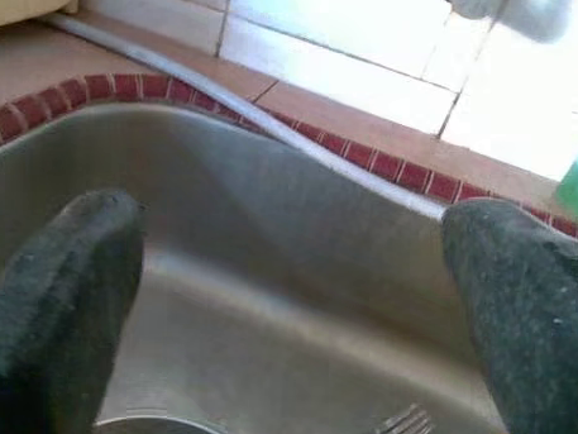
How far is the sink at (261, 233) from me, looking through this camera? approximately 37.2 cm
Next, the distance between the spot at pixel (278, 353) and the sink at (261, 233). approximately 8.9 cm
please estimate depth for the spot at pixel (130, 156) approximately 34.4 cm
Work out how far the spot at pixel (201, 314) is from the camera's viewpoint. approximately 38.1 cm
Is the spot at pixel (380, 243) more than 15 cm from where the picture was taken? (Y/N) Y
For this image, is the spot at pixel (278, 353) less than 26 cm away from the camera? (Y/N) N
